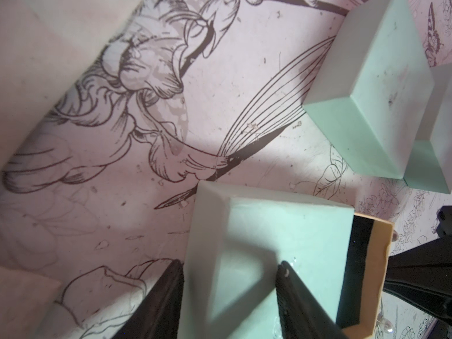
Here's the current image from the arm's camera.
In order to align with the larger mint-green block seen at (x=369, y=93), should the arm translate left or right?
Hmm, right.
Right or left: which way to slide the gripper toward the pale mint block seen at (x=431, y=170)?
It's right for the pale mint block seen at (x=431, y=170).
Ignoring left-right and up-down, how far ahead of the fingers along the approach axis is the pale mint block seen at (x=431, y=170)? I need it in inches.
4.4 inches along the approach axis.
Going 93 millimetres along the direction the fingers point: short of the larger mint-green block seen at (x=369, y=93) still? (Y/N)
N.
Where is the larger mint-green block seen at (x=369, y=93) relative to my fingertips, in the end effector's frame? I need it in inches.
The hand-frame displacement from the fingertips to the larger mint-green block seen at (x=369, y=93) is 3.4 inches right, 2.7 inches up and 2.5 inches forward.
